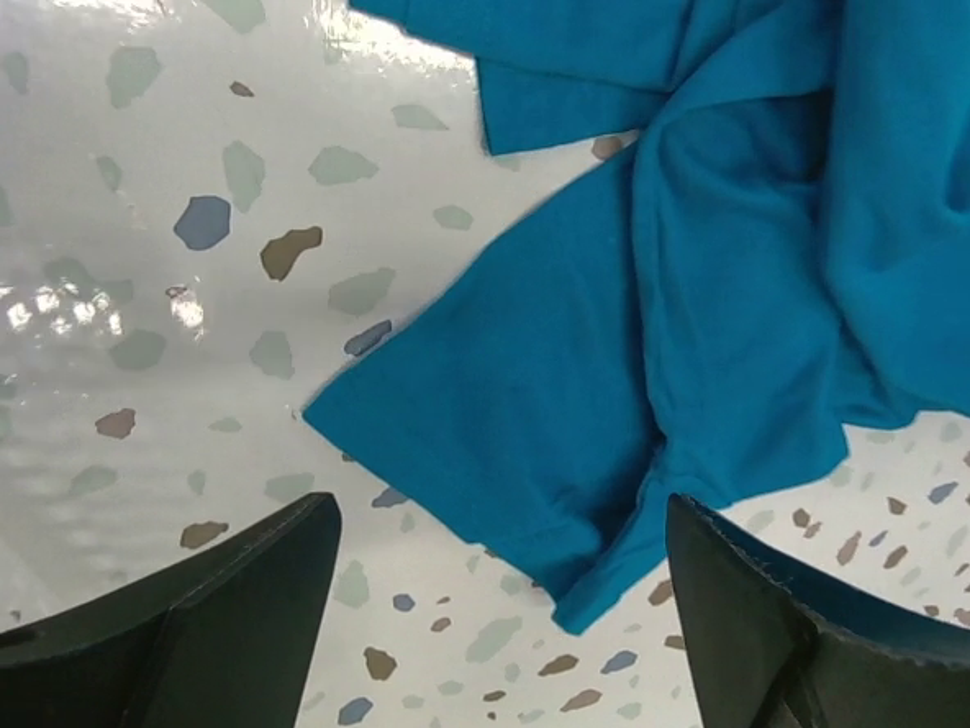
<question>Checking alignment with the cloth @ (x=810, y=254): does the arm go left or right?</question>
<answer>right</answer>
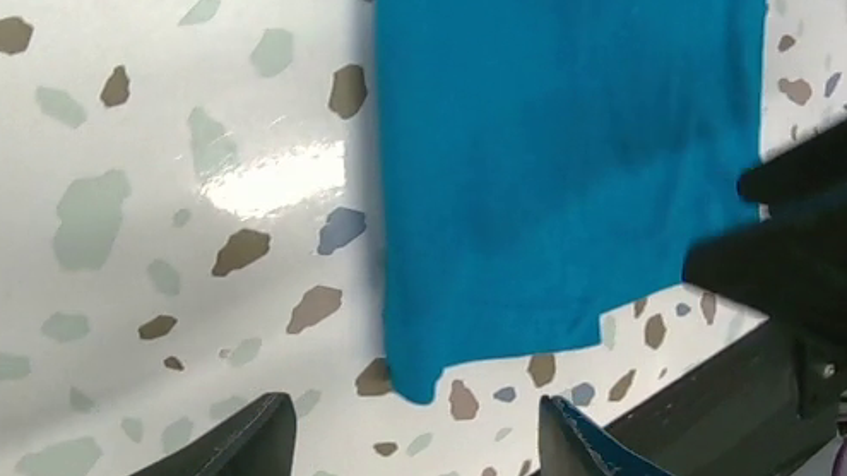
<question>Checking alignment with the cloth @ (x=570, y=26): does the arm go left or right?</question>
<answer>right</answer>
